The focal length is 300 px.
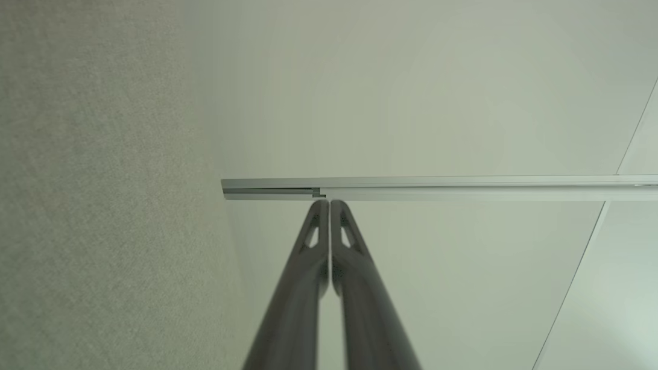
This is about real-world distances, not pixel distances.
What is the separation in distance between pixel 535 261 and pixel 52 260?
890 mm

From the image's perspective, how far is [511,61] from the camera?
0.554 metres

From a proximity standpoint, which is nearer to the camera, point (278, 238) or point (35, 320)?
point (35, 320)

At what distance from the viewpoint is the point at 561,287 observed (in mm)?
749

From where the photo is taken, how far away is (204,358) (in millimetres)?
332

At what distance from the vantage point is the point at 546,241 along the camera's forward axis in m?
0.701

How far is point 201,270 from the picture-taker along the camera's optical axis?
1.114 feet

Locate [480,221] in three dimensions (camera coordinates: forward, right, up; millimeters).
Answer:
(693, 360, -87)

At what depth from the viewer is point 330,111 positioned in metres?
0.624

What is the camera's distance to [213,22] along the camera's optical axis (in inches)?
22.89

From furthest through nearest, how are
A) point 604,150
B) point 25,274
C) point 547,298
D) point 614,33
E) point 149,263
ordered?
point 547,298, point 604,150, point 614,33, point 149,263, point 25,274

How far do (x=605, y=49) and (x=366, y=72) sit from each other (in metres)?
0.457

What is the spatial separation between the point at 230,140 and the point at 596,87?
30.38 inches

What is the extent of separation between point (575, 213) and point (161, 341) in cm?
84.5

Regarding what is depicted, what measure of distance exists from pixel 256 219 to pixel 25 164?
23.59 inches

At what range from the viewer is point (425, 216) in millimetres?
696

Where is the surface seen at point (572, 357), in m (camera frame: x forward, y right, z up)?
(0.832, 0.728, -0.517)

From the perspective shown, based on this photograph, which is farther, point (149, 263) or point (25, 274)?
point (149, 263)

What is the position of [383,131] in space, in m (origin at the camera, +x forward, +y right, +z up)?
(0.626, 0.116, 0.113)

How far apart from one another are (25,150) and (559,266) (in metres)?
0.968

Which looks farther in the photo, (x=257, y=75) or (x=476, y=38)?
(x=257, y=75)

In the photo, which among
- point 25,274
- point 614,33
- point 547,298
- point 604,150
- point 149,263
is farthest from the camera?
point 547,298

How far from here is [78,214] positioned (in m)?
0.179
